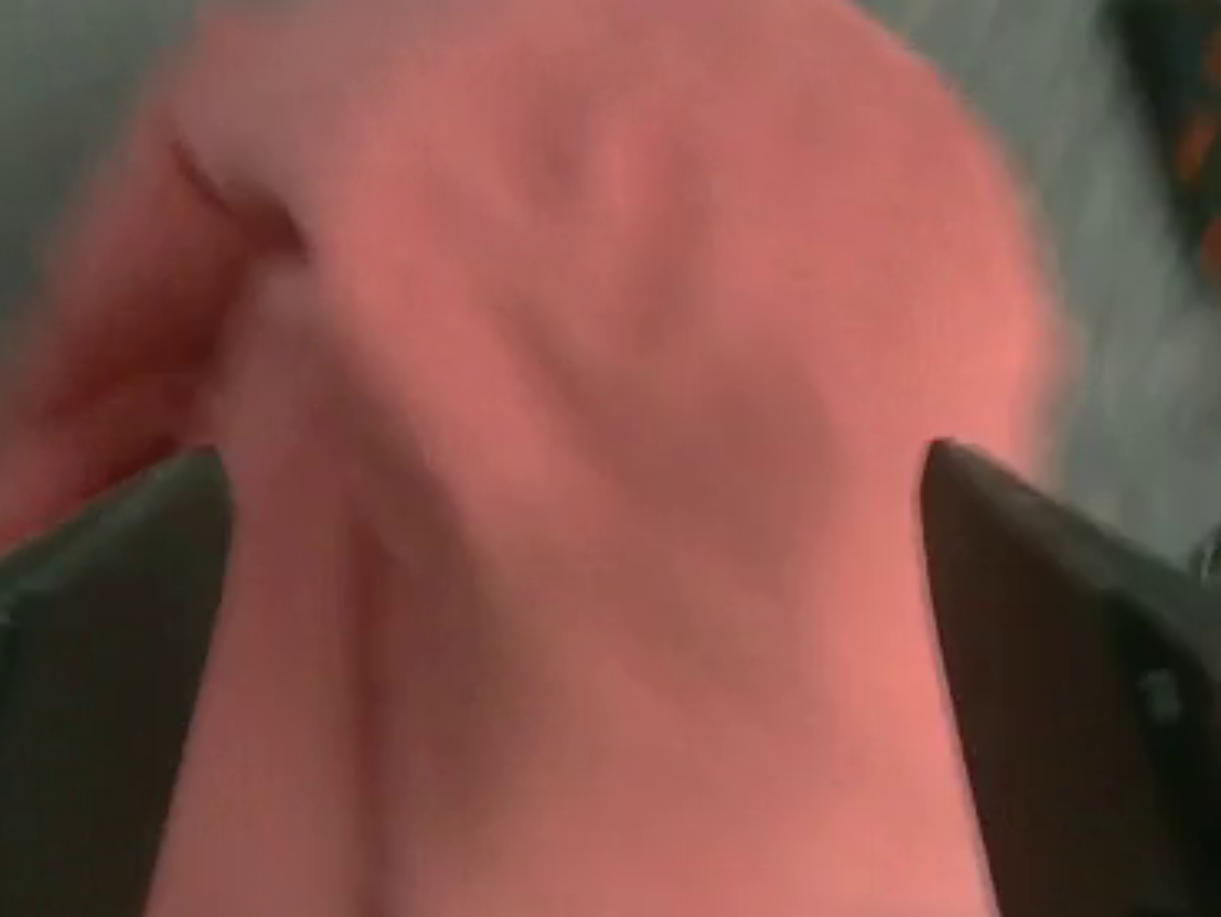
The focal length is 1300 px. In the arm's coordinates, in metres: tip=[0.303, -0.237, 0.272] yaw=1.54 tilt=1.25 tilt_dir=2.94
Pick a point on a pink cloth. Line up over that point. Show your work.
Pink cloth: at (494, 693)
Where the gripper would land: (181, 636)
Offset right in the image ≈ 0.018 m
Offset up in the image ≈ -0.021 m
Image right, in the arm's axes = (cos(yaw), sin(yaw)) = (cos(1.54), sin(1.54)) = (0.031, 1.000)
Image up, in the arm's axes = (-sin(yaw), cos(yaw)) = (-1.000, 0.031)
Move = offset right * image right + offset up * image up = 0.018 * (0.031, 1.000) + (-0.021) * (-1.000, 0.031) = (0.022, 0.017) m
Goal = tip + move = (0.303, -0.237) + (0.022, 0.017) = (0.325, -0.220) m
Distance to move = sqrt(0.022^2 + 0.017^2) = 0.028 m
Lined up before the move (within 0.02 m)? 0.028 >= 0.02, so no
